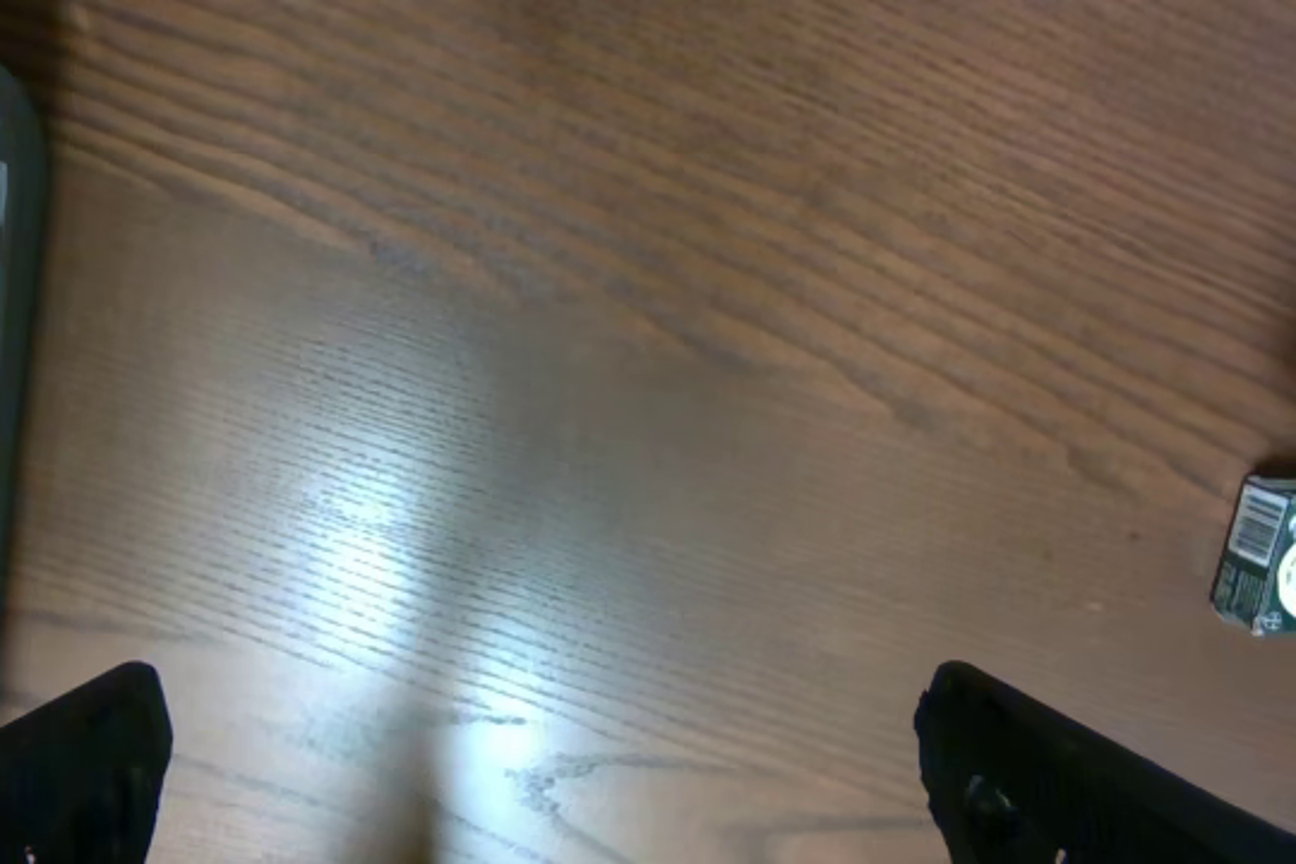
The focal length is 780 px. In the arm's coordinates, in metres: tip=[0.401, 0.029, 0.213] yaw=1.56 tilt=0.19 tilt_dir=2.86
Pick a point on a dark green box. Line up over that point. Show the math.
Dark green box: pixel (1258, 565)
Going straight down, the gripper lands at: (506, 368)
Offset right in the image ≈ 0.324 m
Offset up in the image ≈ -0.084 m
Image right, in the arm's axes = (cos(yaw), sin(yaw)) = (cos(1.56), sin(1.56)) = (0.011, 1.000)
Image up, in the arm's axes = (-sin(yaw), cos(yaw)) = (-1.000, 0.011)
Move = offset right × image right + offset up × image up = 0.324 × (0.011, 1.000) + (-0.084) × (-1.000, 0.011) = (0.088, 0.323) m
Goal = tip + move = (0.401, 0.029) + (0.088, 0.323) = (0.489, 0.352) m
Distance to move = √(0.088² + 0.323²) = 0.335 m
Lined up to begin with (within 0.02 m)? 0.335 ≥ 0.02, so no
